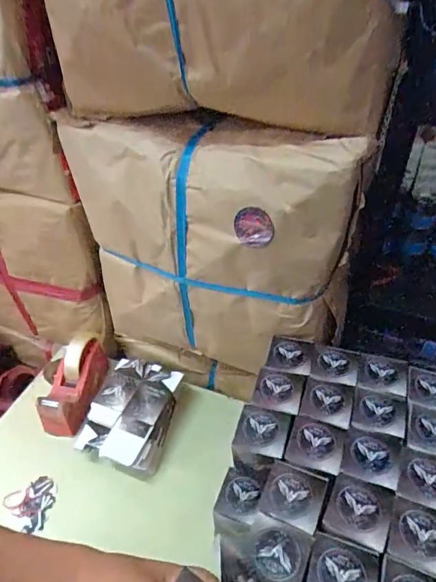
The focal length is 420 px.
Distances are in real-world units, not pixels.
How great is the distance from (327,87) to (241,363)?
0.414m

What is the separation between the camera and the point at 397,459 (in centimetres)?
46.3

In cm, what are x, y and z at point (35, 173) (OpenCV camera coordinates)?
(-26.9, -17.3, 62.0)

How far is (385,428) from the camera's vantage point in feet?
1.605

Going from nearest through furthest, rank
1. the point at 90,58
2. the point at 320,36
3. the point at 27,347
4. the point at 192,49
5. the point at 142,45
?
1. the point at 320,36
2. the point at 192,49
3. the point at 142,45
4. the point at 90,58
5. the point at 27,347

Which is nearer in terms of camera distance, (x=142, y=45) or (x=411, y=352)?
(x=142, y=45)

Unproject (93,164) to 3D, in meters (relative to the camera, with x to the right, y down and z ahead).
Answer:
(-0.171, -0.173, 0.576)

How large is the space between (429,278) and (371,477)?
435 millimetres

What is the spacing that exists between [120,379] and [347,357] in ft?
1.264

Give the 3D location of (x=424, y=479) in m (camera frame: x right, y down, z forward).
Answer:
(0.219, 0.199, 0.446)

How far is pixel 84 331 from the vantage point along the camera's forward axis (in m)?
0.805

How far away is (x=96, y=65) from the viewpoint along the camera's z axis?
55.1 centimetres

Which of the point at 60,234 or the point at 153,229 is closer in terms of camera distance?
the point at 153,229

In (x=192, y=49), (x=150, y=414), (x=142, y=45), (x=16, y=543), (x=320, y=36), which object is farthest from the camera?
(x=150, y=414)

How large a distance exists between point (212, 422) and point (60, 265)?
375 millimetres

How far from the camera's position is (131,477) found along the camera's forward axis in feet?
2.165

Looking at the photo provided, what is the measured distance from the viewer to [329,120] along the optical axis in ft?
1.437

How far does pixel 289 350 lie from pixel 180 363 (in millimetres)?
275

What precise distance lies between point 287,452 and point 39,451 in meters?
0.450

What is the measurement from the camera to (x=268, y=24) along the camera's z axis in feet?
1.214

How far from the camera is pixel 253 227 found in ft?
1.614

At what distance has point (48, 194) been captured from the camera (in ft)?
2.125
